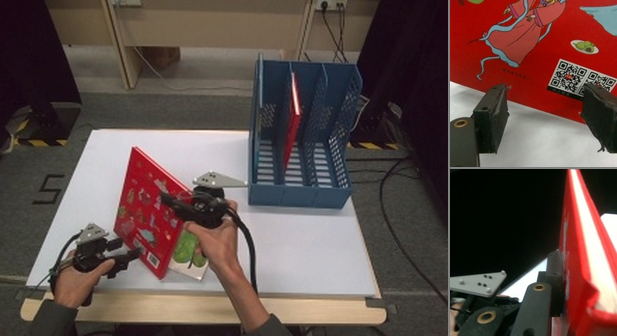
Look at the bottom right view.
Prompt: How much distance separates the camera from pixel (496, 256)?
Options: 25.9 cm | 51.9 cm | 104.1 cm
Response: 104.1 cm

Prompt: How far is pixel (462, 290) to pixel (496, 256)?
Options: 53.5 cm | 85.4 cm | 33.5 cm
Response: 85.4 cm

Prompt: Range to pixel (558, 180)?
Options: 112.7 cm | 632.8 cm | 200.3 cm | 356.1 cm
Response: 112.7 cm

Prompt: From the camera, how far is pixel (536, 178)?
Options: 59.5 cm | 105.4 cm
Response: 105.4 cm

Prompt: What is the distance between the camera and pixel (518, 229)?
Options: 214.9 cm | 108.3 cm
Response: 108.3 cm

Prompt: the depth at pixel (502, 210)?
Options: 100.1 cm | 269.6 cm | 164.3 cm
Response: 100.1 cm

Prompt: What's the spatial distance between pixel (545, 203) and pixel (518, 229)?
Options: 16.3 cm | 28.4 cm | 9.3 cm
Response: 28.4 cm

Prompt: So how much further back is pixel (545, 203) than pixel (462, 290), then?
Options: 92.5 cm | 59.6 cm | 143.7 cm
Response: 92.5 cm

